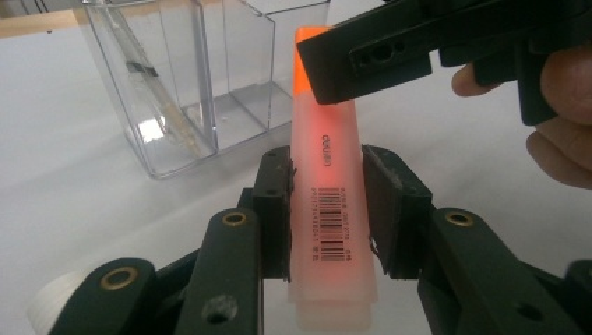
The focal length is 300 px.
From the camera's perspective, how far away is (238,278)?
0.180 feet

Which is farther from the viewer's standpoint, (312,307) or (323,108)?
(323,108)

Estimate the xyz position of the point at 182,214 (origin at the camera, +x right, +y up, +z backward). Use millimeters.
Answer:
(-65, -26, -172)

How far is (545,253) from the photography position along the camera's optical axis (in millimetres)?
176

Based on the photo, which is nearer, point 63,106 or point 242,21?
point 242,21

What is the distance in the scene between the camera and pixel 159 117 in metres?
0.159

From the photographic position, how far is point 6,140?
19.6 centimetres

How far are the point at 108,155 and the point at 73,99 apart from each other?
74 millimetres

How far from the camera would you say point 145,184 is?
183mm

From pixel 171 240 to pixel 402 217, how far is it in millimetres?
129

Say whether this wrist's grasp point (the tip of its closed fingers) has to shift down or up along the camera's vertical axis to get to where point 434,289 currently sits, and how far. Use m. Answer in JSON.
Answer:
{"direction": "down", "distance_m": 0.027}

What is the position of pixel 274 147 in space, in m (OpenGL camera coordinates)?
(-0.015, 0.014, -0.215)

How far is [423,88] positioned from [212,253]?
0.925 ft

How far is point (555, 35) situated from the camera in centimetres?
7.5

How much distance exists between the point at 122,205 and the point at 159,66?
3.30 inches

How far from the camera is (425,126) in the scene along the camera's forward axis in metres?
0.249

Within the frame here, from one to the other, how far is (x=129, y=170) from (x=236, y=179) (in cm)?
6.7

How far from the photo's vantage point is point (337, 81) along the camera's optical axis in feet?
0.329

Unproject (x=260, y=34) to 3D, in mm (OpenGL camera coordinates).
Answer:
(-19, 71, -161)

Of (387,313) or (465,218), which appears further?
(387,313)

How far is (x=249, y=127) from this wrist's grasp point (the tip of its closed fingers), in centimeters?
10.8

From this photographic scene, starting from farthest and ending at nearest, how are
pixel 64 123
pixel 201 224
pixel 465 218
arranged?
1. pixel 64 123
2. pixel 201 224
3. pixel 465 218

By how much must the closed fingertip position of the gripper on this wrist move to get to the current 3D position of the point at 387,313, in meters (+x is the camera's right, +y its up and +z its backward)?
(0.034, -0.068, -0.034)

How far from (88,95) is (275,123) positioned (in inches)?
5.90

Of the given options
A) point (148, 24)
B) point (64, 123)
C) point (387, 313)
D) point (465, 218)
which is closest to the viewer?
point (465, 218)

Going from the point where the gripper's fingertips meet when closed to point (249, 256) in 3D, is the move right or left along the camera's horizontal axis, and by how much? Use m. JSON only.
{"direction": "left", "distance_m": 0.019}

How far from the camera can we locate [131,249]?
155 millimetres
